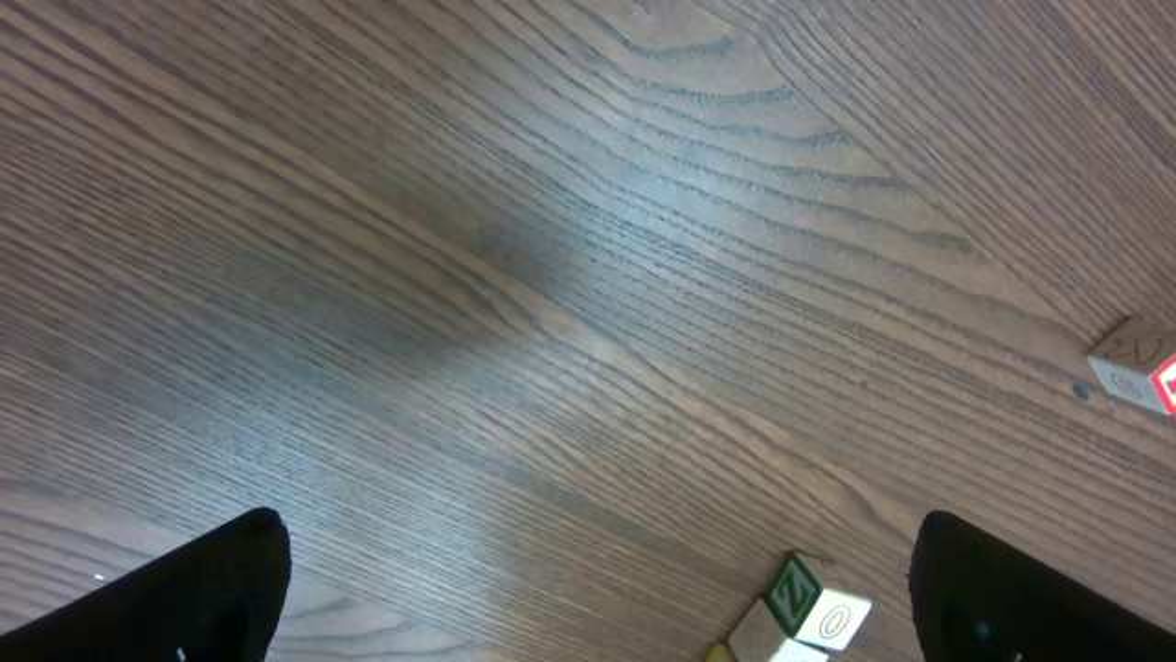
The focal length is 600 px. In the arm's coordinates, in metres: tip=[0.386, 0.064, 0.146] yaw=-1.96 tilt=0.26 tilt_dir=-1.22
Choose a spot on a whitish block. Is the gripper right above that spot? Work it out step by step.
Whitish block: at (814, 605)
Going straight down, the gripper lands at: (514, 312)
Gap right in the image ≈ 0.133 m
Gap up in the image ≈ -0.140 m
Image right, in the arm's axes = (cos(yaw), sin(yaw)) = (cos(-1.96), sin(-1.96)) = (-0.379, -0.925)
Image up, in the arm's axes = (-sin(yaw), cos(yaw)) = (0.925, -0.379)
Move = gap right * image right + gap up * image up = 0.133 * (-0.379, -0.925) + (-0.140) * (0.925, -0.379) = (-0.180, -0.070) m
Target = tip + move = (0.386, 0.064) + (-0.180, -0.070) = (0.206, -0.006) m
Distance to move = sqrt((-0.180)^2 + (-0.070)^2) = 0.193 m
Lined up (within 0.02 m)? 0.193 >= 0.02, so no
